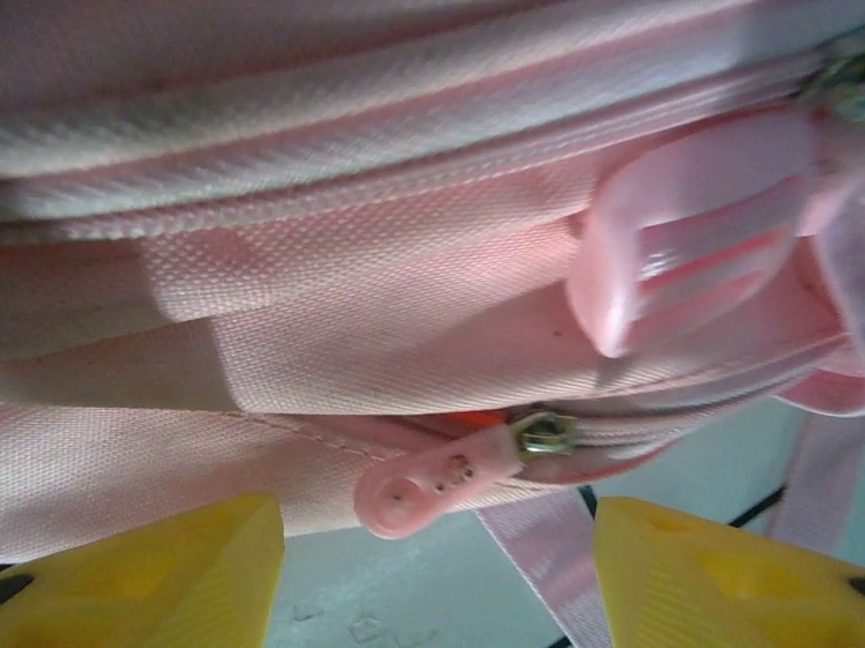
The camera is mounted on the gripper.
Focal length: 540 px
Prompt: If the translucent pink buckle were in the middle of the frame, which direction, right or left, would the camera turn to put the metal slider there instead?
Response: left

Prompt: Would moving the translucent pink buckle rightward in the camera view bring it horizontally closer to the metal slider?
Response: no

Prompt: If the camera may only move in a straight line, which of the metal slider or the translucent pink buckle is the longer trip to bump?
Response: the metal slider

